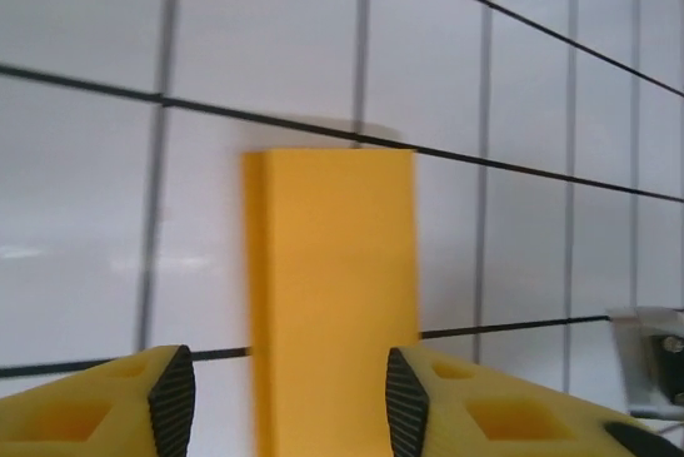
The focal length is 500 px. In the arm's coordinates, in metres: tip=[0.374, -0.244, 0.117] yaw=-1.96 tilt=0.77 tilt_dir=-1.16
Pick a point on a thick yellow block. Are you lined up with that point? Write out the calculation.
Thick yellow block: at (330, 222)
Going straight down, the gripper lands at: (124, 295)
Gap right in the image ≈ 0.088 m
Gap up in the image ≈ 0.028 m
Image right, in the arm's axes = (cos(yaw), sin(yaw)) = (cos(-1.96), sin(-1.96)) = (-0.379, -0.925)
Image up, in the arm's axes = (-sin(yaw), cos(yaw)) = (0.925, -0.379)
Move = gap right × image right + gap up × image up = 0.088 × (-0.379, -0.925) + 0.028 × (0.925, -0.379) = (-0.007, -0.092) m
Goal = tip + move = (0.374, -0.244) + (-0.007, -0.092) = (0.367, -0.336) m
Distance to move = √((-0.007)² + (-0.092)²) = 0.092 m
Lined up (within 0.02 m)? 0.092 ≥ 0.02, so no
